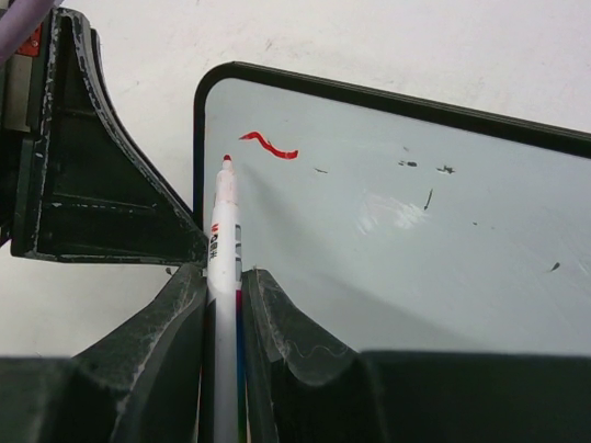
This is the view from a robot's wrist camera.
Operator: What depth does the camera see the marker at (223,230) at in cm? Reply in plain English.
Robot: From where the picture was taken, the marker at (223,230) is about 14.3 centimeters away.
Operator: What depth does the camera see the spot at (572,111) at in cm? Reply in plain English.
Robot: From where the picture was taken, the spot at (572,111) is about 36.3 centimeters away.
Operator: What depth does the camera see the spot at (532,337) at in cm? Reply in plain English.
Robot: From where the picture was taken, the spot at (532,337) is about 16.2 centimeters away.
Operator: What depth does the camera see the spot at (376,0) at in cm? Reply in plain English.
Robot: From where the picture was taken, the spot at (376,0) is about 44.4 centimeters away.
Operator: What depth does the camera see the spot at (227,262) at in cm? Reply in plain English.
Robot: From where the picture was taken, the spot at (227,262) is about 13.3 centimeters away.
